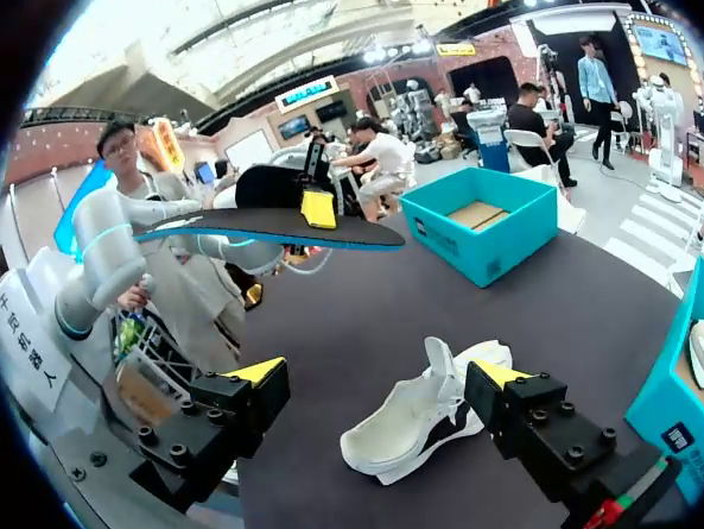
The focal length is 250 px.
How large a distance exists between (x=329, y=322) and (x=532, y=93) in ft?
7.927

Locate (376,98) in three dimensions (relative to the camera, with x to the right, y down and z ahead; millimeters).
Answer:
(535, -4359, 5483)

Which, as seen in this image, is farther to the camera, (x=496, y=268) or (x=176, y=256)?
(x=176, y=256)

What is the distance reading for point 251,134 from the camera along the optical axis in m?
5.550

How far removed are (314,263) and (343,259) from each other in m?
0.137

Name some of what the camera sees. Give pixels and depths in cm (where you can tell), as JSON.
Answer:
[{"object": "shoe", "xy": [414, 421]}, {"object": "insole", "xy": [267, 226], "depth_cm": 16.9}]

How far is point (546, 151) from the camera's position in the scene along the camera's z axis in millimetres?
1487

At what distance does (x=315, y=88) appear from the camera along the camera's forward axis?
5359 mm

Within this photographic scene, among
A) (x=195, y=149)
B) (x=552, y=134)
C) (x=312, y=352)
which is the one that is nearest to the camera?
(x=312, y=352)

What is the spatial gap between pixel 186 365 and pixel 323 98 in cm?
650.5

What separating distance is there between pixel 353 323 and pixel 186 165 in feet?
18.365

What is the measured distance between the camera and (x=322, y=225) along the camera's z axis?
0.191m

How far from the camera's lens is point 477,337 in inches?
16.02

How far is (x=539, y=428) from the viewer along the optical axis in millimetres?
44

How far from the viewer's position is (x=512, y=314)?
1.333ft

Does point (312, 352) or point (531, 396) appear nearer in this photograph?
point (531, 396)

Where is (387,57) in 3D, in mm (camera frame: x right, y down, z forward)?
(734, -5342, 4767)

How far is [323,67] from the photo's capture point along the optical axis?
507.9cm
